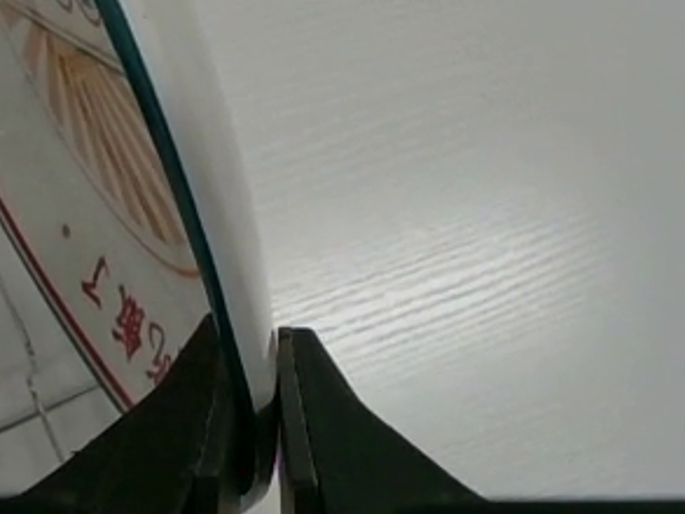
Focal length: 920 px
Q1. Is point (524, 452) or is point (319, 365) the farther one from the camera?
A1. point (524, 452)

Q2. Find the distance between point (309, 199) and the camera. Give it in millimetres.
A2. 359

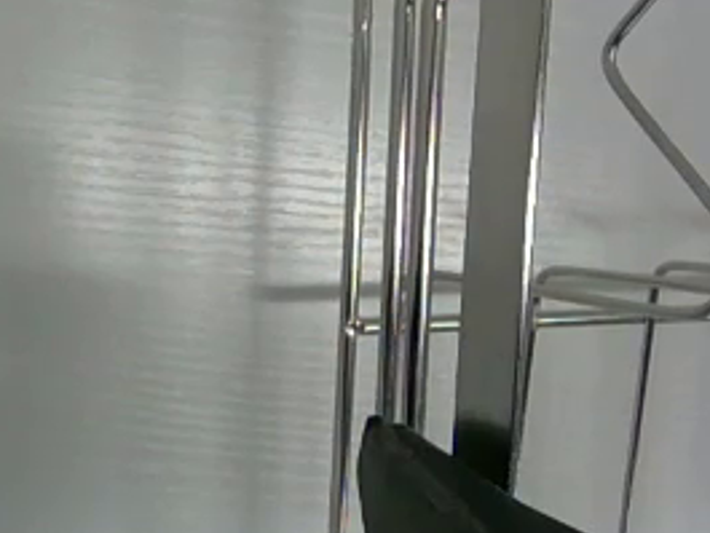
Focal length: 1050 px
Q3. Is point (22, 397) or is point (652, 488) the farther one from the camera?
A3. point (652, 488)

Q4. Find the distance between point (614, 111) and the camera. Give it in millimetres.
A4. 265

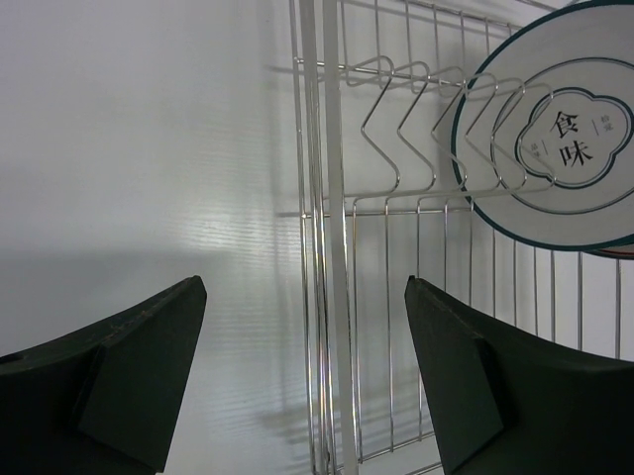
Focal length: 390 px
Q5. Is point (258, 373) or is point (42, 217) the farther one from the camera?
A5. point (258, 373)

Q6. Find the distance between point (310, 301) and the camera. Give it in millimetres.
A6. 304

